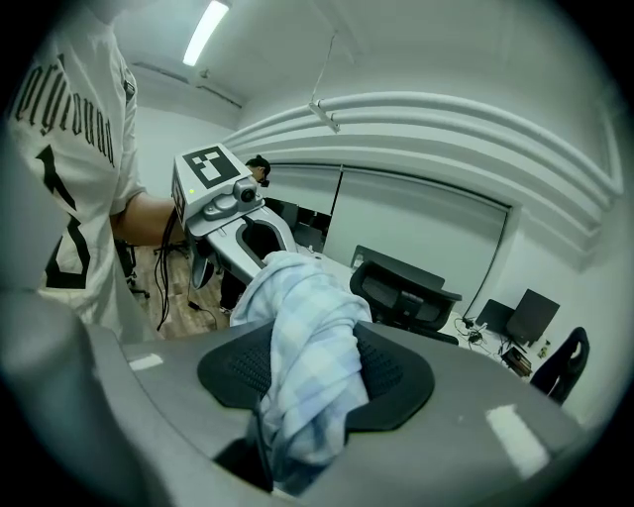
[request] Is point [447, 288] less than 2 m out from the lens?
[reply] yes
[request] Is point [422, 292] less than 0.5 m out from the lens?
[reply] yes
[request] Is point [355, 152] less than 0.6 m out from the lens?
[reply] no
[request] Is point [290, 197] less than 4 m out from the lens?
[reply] yes
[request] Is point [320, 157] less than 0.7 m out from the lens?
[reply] no
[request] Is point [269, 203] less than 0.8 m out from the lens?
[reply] no
